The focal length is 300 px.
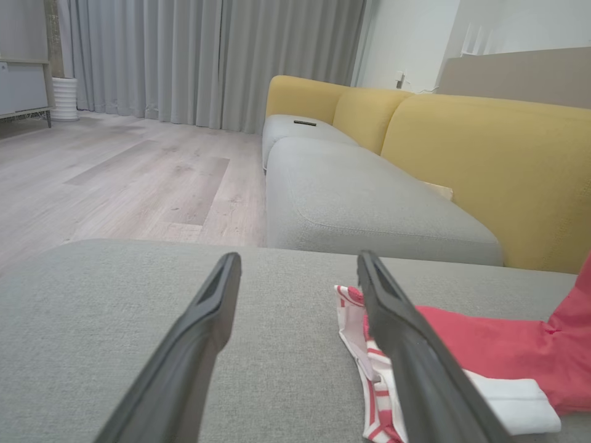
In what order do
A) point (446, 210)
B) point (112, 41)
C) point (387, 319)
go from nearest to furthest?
point (387, 319), point (446, 210), point (112, 41)

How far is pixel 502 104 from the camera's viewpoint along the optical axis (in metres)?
0.956

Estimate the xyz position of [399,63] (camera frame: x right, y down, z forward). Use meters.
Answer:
(0.784, -1.198, 2.297)

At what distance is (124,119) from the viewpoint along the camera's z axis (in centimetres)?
322.1

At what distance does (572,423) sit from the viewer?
23.2cm

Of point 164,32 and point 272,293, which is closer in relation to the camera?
point 272,293

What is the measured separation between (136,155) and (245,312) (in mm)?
2121

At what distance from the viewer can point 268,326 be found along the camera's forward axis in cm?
29.0

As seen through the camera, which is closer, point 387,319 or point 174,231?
point 387,319

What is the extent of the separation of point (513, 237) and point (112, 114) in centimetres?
388.3

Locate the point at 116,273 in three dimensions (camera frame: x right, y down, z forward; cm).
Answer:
(-20.9, 6.1, 34.5)

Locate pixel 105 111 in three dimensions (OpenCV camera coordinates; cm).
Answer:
(-214.8, -124.4, 340.8)

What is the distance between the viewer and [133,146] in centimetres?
230.4

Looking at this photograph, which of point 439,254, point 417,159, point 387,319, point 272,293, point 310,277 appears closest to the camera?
point 387,319

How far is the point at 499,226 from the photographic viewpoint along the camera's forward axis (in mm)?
818

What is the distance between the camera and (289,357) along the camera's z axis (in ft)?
0.848

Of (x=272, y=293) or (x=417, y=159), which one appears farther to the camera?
(x=417, y=159)

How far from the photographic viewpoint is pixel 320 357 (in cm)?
26.3

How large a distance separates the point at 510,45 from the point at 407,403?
2.146 metres

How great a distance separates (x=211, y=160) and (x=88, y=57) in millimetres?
2228

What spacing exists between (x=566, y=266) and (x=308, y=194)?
64.7cm

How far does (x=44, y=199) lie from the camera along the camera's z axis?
1.271 metres

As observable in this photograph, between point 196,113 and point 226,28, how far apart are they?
942mm
